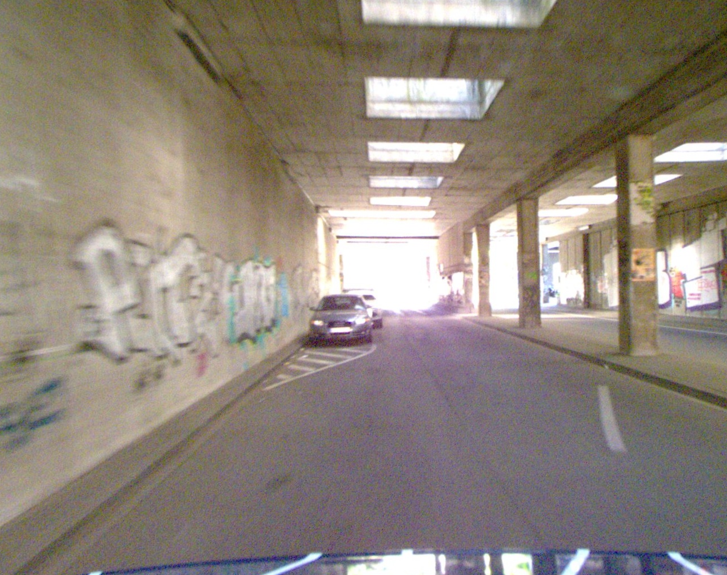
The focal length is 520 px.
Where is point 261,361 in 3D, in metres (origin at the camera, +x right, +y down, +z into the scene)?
(-2.08, 1.53, 11.07)

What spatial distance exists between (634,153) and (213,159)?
7317mm

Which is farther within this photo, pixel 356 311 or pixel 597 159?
pixel 356 311

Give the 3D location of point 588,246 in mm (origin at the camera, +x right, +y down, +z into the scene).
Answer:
(13987, -2479, 30965)

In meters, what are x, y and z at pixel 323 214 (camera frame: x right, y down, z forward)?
(-1.71, -3.24, 23.60)

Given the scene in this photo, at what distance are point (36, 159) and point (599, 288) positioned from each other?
30356 mm

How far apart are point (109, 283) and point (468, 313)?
23246mm

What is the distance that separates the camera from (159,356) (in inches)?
239

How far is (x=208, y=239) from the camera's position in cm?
786

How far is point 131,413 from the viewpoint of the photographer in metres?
5.37

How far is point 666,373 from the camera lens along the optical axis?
26.5 ft

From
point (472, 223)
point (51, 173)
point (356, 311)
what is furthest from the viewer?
point (472, 223)

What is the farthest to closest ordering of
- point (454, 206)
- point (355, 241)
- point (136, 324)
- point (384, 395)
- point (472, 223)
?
1. point (355, 241)
2. point (472, 223)
3. point (454, 206)
4. point (384, 395)
5. point (136, 324)

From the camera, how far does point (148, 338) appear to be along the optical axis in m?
5.82

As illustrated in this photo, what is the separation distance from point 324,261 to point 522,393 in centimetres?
1860

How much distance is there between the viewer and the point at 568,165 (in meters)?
12.0

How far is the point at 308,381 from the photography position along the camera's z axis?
9.62 metres

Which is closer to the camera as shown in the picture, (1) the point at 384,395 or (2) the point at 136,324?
(2) the point at 136,324

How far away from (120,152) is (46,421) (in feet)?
8.51

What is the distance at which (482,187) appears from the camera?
17071mm

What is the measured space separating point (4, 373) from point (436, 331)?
1538 cm

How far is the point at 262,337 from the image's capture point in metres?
11.3

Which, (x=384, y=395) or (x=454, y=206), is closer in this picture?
(x=384, y=395)
